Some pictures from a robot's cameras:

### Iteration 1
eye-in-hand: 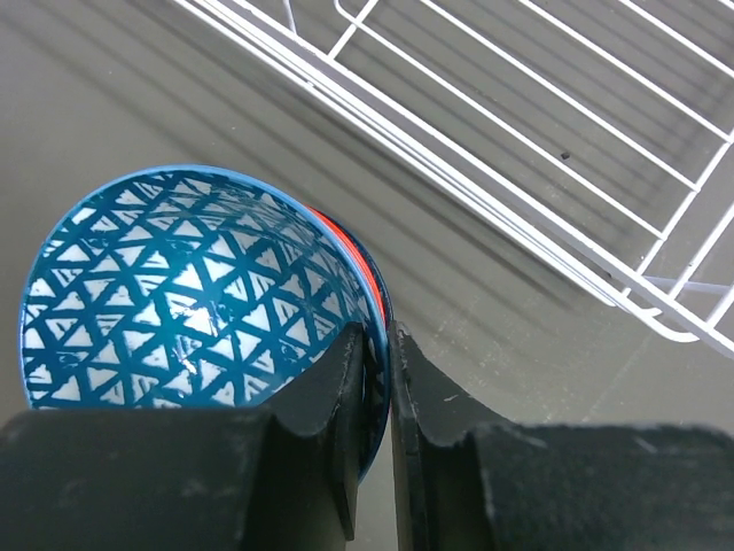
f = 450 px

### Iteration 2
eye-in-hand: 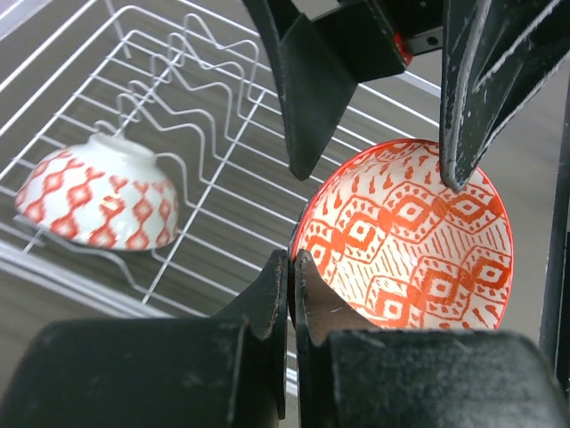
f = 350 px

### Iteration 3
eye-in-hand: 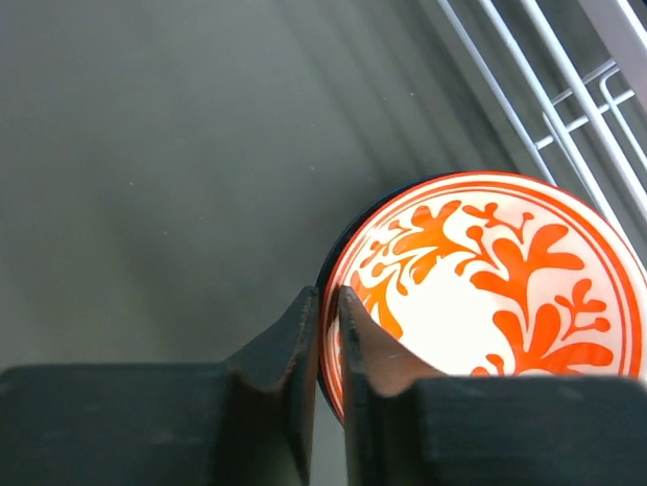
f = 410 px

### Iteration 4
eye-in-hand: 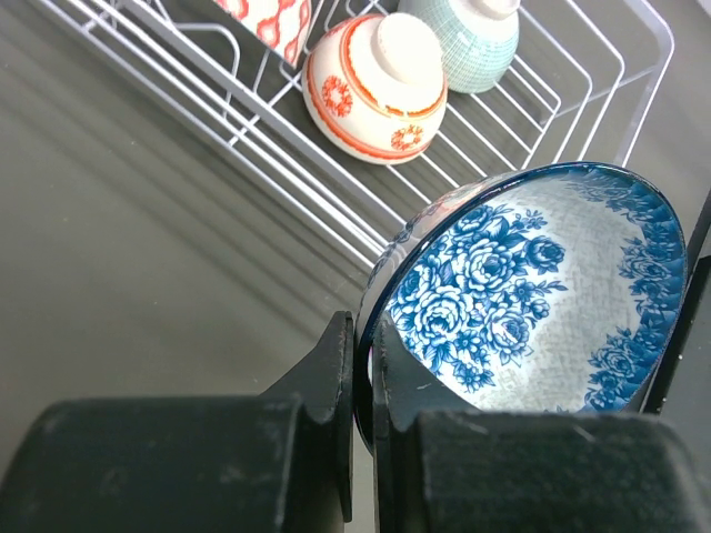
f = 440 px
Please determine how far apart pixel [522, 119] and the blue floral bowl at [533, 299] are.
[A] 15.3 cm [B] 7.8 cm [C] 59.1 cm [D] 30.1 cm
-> [D] 30.1 cm
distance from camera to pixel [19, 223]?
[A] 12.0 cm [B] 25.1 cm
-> [B] 25.1 cm
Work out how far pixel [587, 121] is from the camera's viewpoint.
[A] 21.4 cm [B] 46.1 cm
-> [B] 46.1 cm
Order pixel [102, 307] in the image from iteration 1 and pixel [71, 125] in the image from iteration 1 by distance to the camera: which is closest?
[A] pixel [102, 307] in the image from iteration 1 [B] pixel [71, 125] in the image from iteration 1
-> [A] pixel [102, 307] in the image from iteration 1
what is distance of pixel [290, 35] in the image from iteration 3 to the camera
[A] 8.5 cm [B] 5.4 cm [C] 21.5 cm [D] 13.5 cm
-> [C] 21.5 cm
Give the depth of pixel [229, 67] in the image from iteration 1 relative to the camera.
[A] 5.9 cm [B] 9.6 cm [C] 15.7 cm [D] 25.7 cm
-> [D] 25.7 cm
